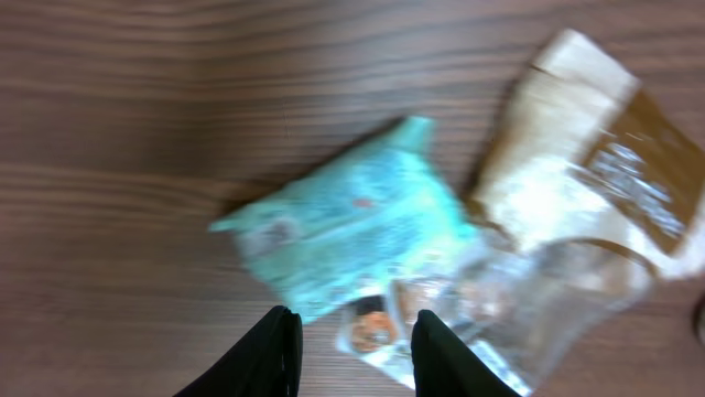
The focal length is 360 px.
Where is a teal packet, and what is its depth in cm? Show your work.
Location: (364, 225)
Edge pixels: (266, 283), (446, 185)
Apparent size = sqrt((446 - 266)^2 + (283 - 185)^2) = 205 px
Real size ≈ 11.4 cm
Distance from the camera = focal length * real size / apparent size = 360 * 11.4 / 205 = 20.0 cm
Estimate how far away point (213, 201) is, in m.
0.206
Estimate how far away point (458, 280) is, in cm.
21.0
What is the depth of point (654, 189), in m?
0.181
